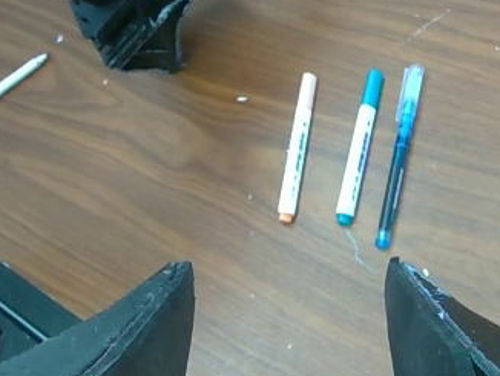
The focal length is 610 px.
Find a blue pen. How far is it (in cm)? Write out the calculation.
Position in the image: (411, 85)
Endpoints: (383, 247), (414, 65)
Size in pixels = √((414 - 383)² + (247 - 65)²) = 185 px
True size ≈ 14.1 cm
Depth = focal length · true size / size in pixels = 610 · 14.1 / 185 = 46.5 cm
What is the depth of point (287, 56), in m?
0.508
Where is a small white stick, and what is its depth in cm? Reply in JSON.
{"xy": [23, 72], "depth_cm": 60.8}
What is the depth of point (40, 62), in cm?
60.7
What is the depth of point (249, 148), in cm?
49.5
